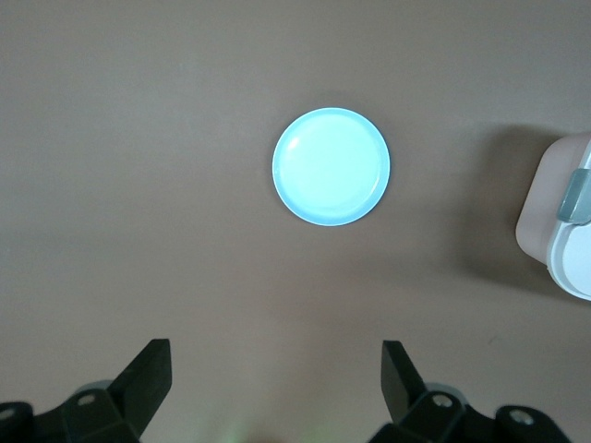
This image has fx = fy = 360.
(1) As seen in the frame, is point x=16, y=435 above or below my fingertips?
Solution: Below
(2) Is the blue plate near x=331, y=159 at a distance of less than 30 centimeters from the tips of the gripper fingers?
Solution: No
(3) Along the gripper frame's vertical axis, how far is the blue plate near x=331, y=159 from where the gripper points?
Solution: Up 13.2 centimeters
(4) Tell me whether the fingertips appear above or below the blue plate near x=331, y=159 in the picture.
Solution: Below
